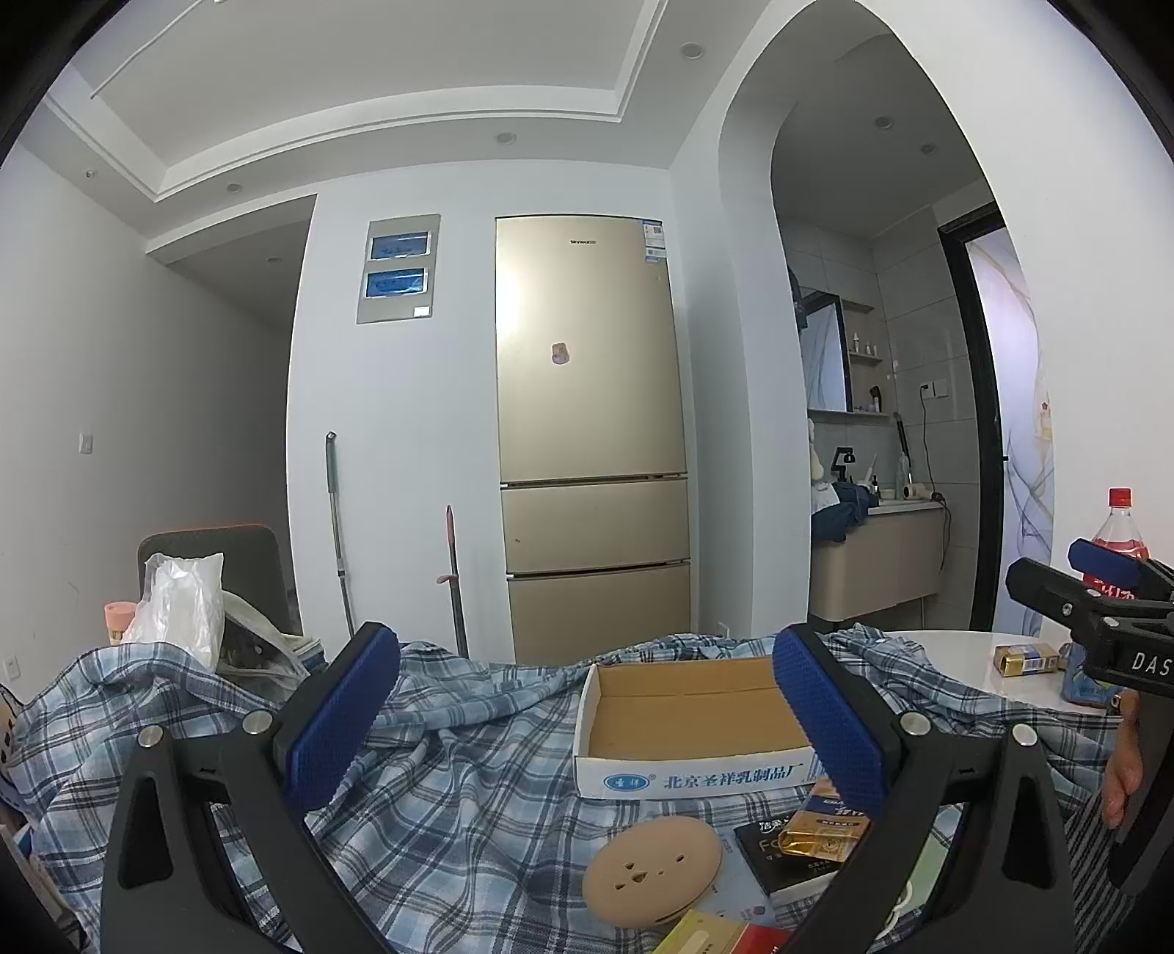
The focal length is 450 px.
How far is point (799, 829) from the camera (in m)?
0.171
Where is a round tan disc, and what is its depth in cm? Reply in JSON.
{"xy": [658, 866], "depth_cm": 17.8}
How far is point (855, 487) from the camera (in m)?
1.440
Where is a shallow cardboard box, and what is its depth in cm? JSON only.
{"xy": [698, 726], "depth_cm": 37.4}
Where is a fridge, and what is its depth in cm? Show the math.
Pixel: (588, 372)
Edges: (499, 442), (683, 435)
Size in the image = √((683 − 499)² + (442 − 435)²) = 184 px
Real size ≈ 51.5 cm
Distance = focal length × real size ÷ size in the image = 450 × 51.5 ÷ 184 = 126.0 cm
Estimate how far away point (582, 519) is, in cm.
122.8
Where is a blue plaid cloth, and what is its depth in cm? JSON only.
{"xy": [458, 829], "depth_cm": 23.1}
